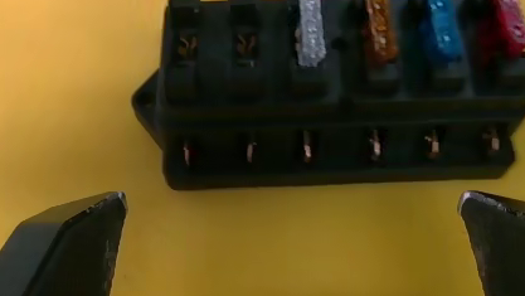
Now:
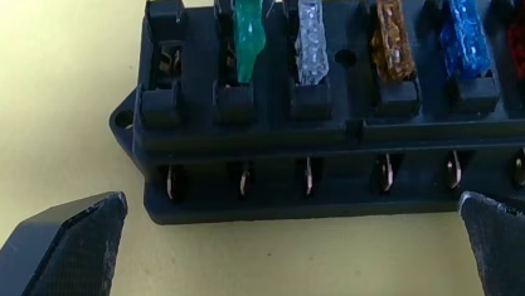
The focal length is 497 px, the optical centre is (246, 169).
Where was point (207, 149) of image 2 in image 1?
[219, 122]
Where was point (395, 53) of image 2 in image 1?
[382, 40]
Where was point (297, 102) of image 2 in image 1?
[297, 81]
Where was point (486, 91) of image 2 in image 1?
[457, 72]
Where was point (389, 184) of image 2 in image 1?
[376, 155]
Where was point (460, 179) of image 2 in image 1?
[437, 151]
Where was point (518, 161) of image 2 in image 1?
[484, 135]
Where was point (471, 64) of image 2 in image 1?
[444, 50]
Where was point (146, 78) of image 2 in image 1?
[168, 60]
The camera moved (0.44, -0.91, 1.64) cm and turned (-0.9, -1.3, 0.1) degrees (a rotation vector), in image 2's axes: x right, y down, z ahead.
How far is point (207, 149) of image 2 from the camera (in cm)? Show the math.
Match in image 1: (219, 122)
Lens distortion: small
Without the rotation = (219, 122) rotated by (0.9, 1.3, -0.1) degrees = (230, 114)
Shift in y = 114 - 149 = -35 px
Pixels from centre = 114 - 169 = -55 px
Depth = (focal length × move down - pixels from centre × move ahead) / shift = (497 × (-0.91) - (-55) × 1.64) / (-35) = (-452.27 - (-90.2)) / (-35) = -362.07 / (-35) = 10.3 cm
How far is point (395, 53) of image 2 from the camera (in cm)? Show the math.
Match in image 1: (382, 40)
Lens distortion: small
Without the rotation = (382, 40) rotated by (0.9, 1.3, -0.1) degrees = (395, 31)
Shift in y = 31 - 53 = -22 px
Pixels from centre = 31 - 169 = -138 px
Depth = (focal length × move down - pixels from centre × move ahead) / shift = (497 × (-0.91) - (-138) × 1.64) / (-22) = (-452.27 - (-226.32)) / (-22) = -225.95 / (-22) = 10.3 cm
